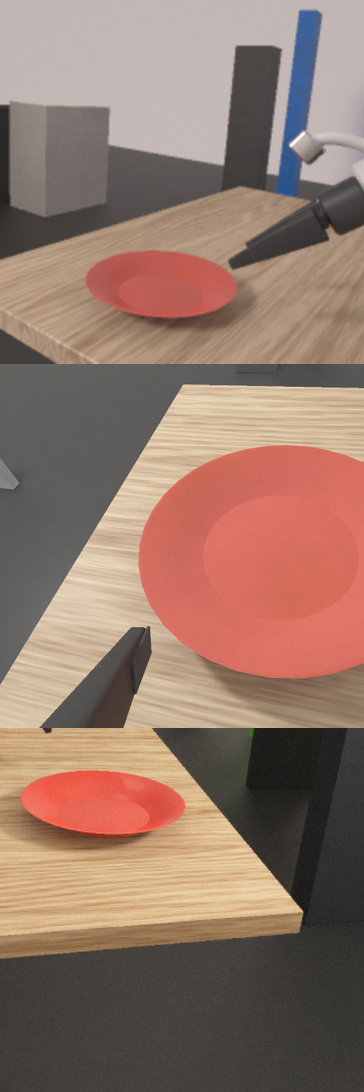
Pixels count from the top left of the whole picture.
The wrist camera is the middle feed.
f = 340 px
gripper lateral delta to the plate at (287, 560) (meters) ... 0.030 right
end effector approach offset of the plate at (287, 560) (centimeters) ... 12.5
